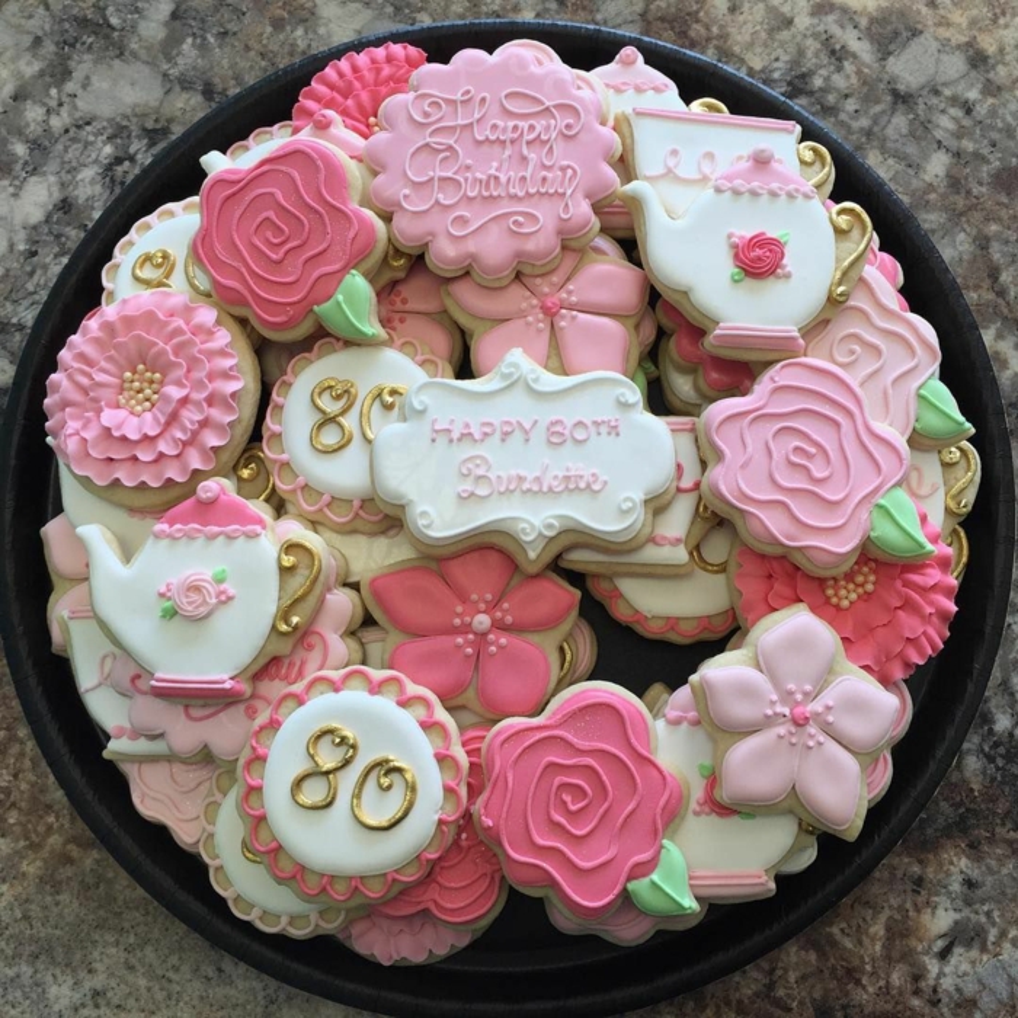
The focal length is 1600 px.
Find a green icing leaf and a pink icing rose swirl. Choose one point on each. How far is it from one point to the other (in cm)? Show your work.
Green icing leaf: at (665, 886), depth ≈ 56.7 cm
Pink icing rose swirl: at (578, 800), depth ≈ 57.6 cm
Offset across the image ≈ 4.2 cm
Depth offset = 57.6 - 56.7 = 0.9 cm
Straight-line distance = sqrt(offset across the image^2 + depth offset^2) = sqrt(4.2^2 + 0.9^2) = 4.3 cm
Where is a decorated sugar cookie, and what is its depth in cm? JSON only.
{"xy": [525, 464], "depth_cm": 59.1}
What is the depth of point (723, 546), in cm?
62.1
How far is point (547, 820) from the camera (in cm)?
57.5
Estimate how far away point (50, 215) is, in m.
0.79
